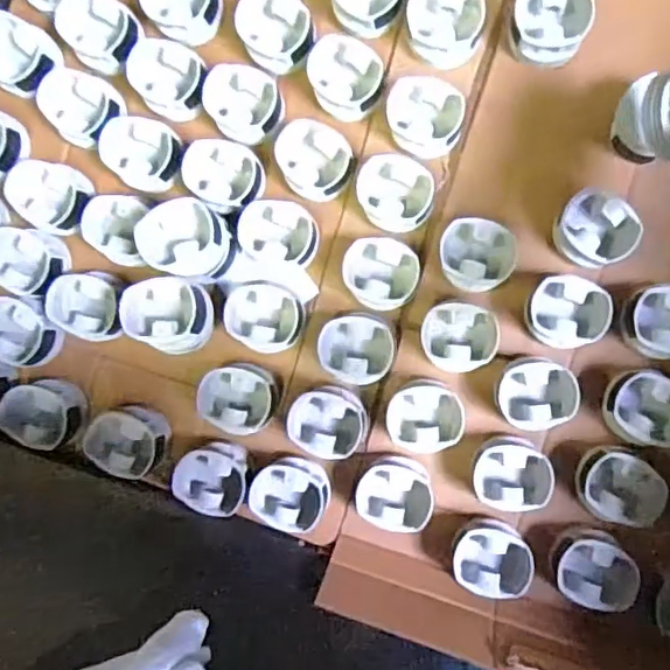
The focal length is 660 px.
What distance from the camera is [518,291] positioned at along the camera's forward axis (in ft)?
2.256

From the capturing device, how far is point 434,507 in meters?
0.648

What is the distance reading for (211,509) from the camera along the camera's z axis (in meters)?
0.686

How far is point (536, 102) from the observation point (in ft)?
2.233

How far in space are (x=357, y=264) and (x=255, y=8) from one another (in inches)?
11.39

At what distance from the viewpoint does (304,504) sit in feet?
2.280

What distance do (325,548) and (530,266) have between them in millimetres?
366

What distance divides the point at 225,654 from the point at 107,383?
12.36 inches

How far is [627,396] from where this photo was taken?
65.2 centimetres

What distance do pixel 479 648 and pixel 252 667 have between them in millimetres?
212

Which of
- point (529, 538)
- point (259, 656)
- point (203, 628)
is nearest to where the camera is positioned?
point (203, 628)

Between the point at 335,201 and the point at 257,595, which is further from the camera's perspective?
the point at 335,201

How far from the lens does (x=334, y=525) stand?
70.5cm

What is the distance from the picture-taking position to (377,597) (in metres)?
0.643

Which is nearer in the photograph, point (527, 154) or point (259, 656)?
point (259, 656)

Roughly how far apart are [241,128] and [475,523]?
479 mm

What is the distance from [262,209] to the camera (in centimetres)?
69.3

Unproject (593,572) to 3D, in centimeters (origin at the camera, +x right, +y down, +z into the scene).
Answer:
(25.4, 23.3, 64.0)

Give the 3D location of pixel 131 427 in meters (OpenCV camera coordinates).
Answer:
(-0.214, 0.098, 0.706)

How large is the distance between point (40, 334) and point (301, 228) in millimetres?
299

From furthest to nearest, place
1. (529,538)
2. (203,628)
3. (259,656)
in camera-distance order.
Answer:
(529,538) → (259,656) → (203,628)

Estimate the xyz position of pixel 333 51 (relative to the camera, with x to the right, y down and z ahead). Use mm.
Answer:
(-1, -293, 688)
